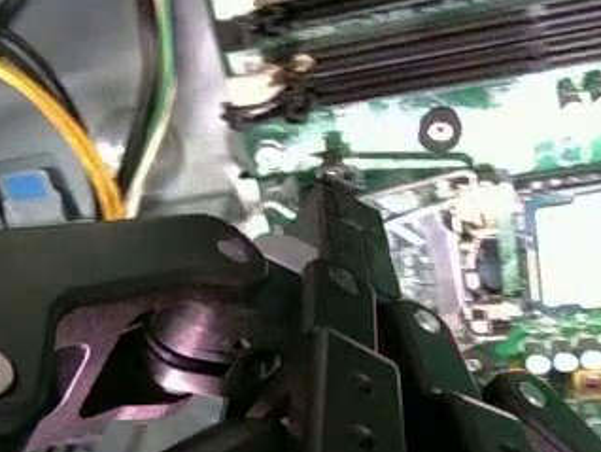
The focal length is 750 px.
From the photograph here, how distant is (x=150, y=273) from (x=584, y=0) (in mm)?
118

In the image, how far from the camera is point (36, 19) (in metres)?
0.197

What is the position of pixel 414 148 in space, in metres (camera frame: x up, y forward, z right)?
(0.019, 0.193, 0.029)

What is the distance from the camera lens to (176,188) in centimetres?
21.5

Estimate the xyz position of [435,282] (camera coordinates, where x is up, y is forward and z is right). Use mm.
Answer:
(-16, 210, 38)

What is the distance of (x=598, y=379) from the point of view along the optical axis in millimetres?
212

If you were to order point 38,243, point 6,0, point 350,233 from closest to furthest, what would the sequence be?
1. point 38,243
2. point 350,233
3. point 6,0

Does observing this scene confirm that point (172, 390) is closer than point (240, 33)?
Yes

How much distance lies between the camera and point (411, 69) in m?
0.177

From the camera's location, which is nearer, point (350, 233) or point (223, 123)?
point (350, 233)

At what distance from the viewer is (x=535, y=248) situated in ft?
0.645

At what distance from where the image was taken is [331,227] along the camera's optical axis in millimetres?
148

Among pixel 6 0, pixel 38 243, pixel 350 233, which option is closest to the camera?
pixel 38 243

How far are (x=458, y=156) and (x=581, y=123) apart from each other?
0.098ft

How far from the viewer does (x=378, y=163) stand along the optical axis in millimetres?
196

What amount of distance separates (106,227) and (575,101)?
4.85 inches

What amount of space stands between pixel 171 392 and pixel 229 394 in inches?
0.43

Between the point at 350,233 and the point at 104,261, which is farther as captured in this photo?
the point at 350,233

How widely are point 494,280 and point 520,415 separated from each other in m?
0.090

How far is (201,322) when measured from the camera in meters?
0.111

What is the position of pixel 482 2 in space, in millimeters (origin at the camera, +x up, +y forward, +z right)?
(50, 172, 41)

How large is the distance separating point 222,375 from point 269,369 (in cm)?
1.1

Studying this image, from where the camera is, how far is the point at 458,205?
0.646 ft
